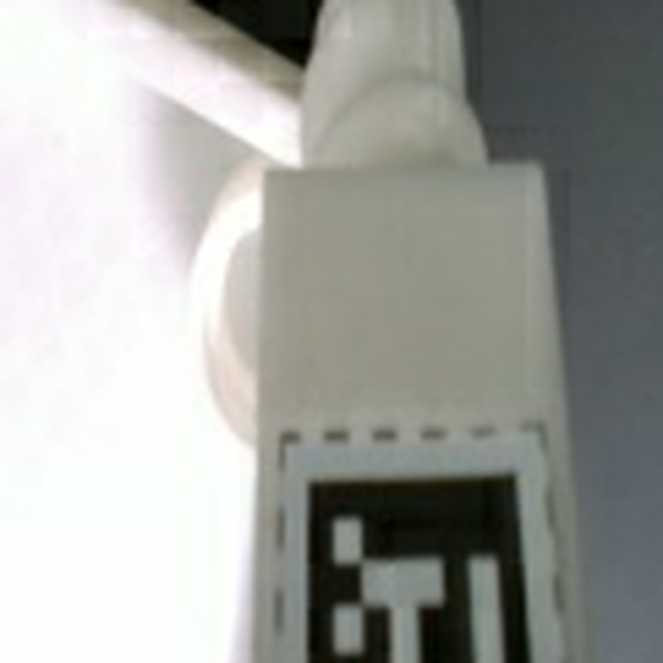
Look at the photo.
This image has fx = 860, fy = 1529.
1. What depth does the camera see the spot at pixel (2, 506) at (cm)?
Roughly 19.5cm.
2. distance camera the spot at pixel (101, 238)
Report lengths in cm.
18.4cm, roughly.
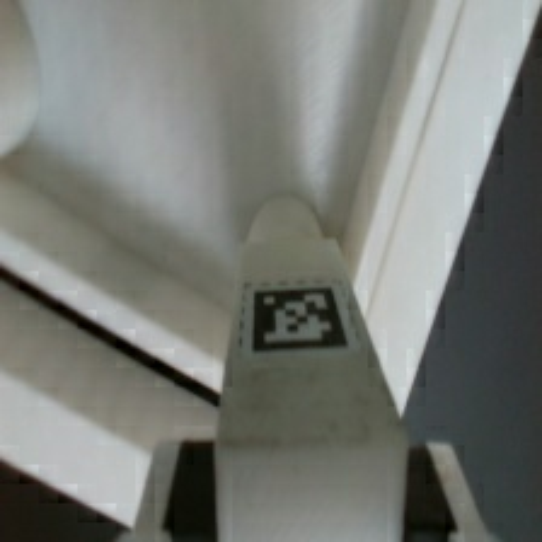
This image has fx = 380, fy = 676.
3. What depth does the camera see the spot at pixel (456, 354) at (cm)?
Roughly 16.4cm.
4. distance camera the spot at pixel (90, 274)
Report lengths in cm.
13.8cm, roughly.
